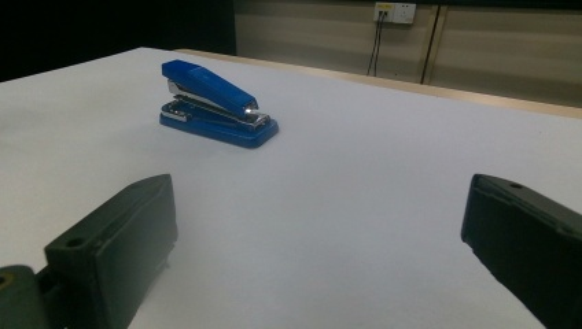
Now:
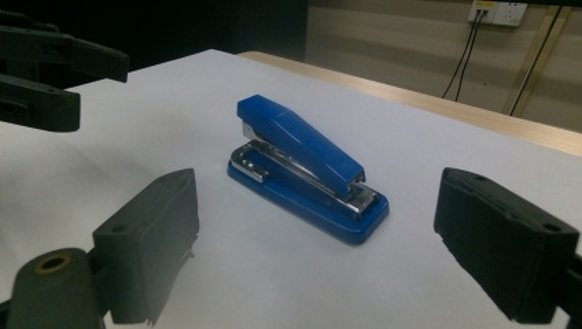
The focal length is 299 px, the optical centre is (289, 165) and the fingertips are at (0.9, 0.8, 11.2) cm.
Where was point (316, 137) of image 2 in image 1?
[220, 82]
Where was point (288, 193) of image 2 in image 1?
[206, 125]
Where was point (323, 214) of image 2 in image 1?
[229, 132]
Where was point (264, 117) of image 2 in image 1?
[182, 72]
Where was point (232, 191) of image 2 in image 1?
[163, 132]
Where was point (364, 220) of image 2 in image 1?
[258, 131]
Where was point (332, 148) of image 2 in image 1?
[233, 87]
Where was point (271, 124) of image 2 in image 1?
[187, 75]
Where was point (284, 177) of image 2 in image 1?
[202, 115]
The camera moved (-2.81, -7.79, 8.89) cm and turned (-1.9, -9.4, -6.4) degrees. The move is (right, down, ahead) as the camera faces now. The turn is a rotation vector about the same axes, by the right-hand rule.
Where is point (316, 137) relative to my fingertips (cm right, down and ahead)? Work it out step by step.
Match in image 1: (220, 82)
Lens distortion: small
Corrected for the turn = (220, 82) rotated by (1.9, 9.4, 6.4) degrees = (280, 69)
Disparity in y = 69 - 137 = -68 px
Pixels from centre = 69 - 165 = -96 px
Depth = (focal length * move down - pixels from centre * move ahead) / disparity = (299 * (-7.79) - (-96) * 8.89) / (-68) = (-2329.21 - (-853.44)) / (-68) = -1475.77 / (-68) = 21.7 cm
Right of the camera = (x - centre x) * depth / focal length = (316 - 289) * 21.7 / 299 = 2.0 cm
Down from the camera = (y - centre y) * depth / focal length = (137 - 165) * 21.7 / 299 = -2.0 cm
From the fingertips = (right, down, depth) - fingertips = (2.0, -2.0, 21.7) - (0.9, 0.8, 11.2) = (1.1, -2.8, 10.5) cm
Would the fingertips close on that exact spot? no
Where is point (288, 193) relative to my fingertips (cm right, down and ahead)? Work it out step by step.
Match in image 1: (206, 125)
Lens distortion: small
Corrected for the turn = (206, 125) rotated by (1.9, 9.4, 6.4) degrees = (262, 110)
Disparity in y = 110 - 193 = -83 px
Pixels from centre = 110 - 165 = -55 px
Depth = (focal length * move down - pixels from centre * move ahead) / disparity = (299 * (-7.79) - (-55) * 8.89) / (-83) = (-2329.21 - (-488.95)) / (-83) = -1840.26 / (-83) = 22.2 cm
Right of the camera = (x - centre x) * depth / focal length = (288 - 289) * 22.2 / 299 = -0.1 cm
Down from the camera = (y - centre y) * depth / focal length = (193 - 165) * 22.2 / 299 = 2.1 cm
From the fingertips = (right, down, depth) - fingertips = (-0.1, 2.1, 22.2) - (0.9, 0.8, 11.2) = (-1.0, 1.3, 11.0) cm
Would the fingertips close on that exact spot? no
